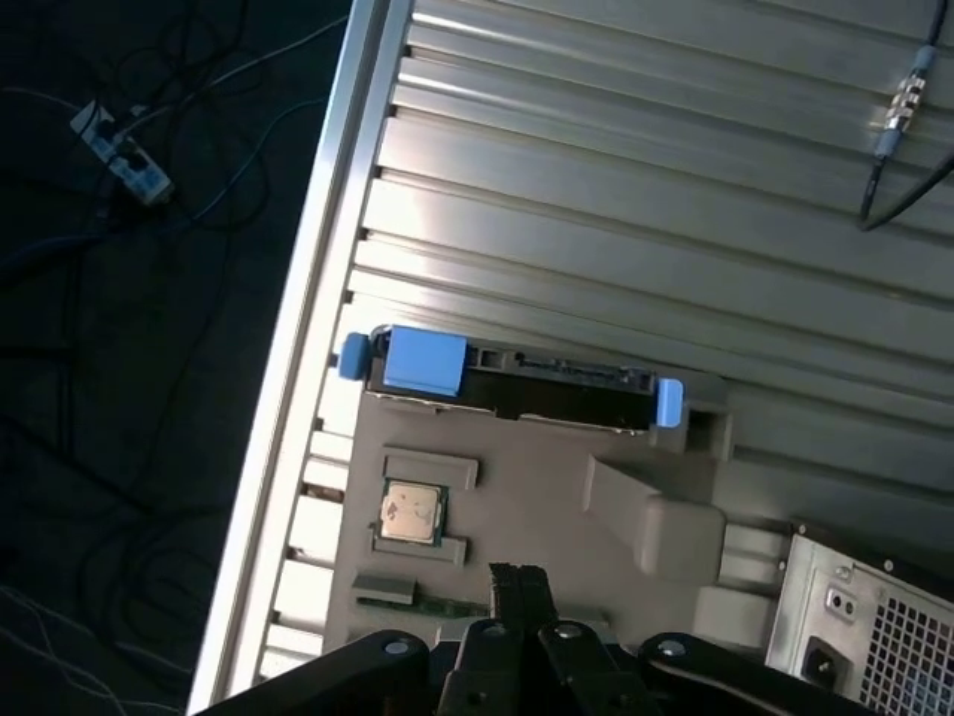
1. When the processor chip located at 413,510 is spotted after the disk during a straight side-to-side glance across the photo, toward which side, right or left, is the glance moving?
left
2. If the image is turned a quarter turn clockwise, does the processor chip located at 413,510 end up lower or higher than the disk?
higher
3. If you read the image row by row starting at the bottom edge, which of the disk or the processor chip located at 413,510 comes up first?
the processor chip
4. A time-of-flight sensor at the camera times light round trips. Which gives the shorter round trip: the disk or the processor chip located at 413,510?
the disk
